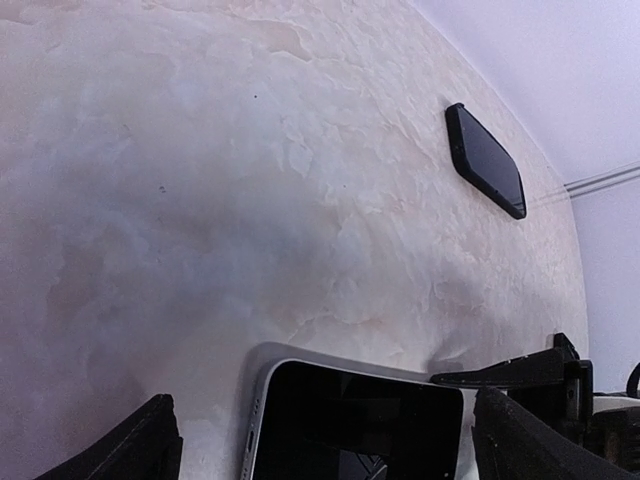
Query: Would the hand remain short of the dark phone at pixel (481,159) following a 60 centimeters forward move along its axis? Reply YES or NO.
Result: NO.
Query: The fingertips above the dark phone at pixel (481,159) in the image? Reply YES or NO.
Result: NO.
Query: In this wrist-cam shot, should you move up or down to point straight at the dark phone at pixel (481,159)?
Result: Up.
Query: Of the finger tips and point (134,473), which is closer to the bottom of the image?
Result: Point (134,473).
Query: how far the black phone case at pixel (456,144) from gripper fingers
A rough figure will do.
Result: 25 centimeters.
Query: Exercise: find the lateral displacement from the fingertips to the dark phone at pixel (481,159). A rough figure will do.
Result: 15 centimeters to the right.
